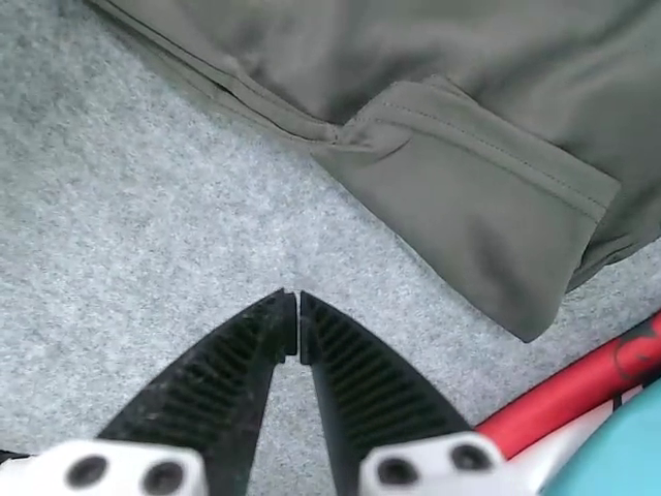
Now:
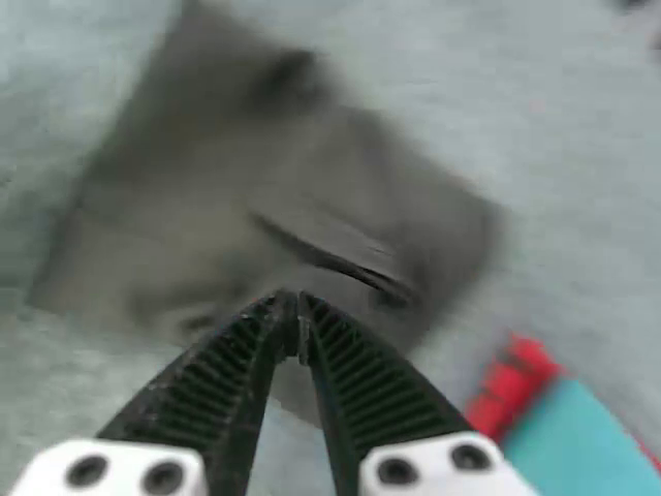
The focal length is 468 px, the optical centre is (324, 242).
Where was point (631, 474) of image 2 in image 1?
out of view
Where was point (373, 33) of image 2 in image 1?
out of view
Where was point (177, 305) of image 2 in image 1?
[366, 174]
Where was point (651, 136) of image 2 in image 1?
out of view
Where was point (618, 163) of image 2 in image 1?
out of view
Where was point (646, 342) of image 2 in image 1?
out of view
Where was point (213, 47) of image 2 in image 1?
out of view
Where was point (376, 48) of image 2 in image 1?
out of view
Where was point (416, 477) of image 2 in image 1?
on the gripper
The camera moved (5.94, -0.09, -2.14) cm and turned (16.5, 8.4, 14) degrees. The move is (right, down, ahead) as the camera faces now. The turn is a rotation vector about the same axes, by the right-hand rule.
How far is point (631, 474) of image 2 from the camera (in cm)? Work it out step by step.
Match in image 1: out of view, so can't triangulate
Estimated depth ≈ 24.0 cm
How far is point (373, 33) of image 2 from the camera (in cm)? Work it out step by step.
Match in image 1: out of view, so can't triangulate
Estimated depth ≈ 24.5 cm
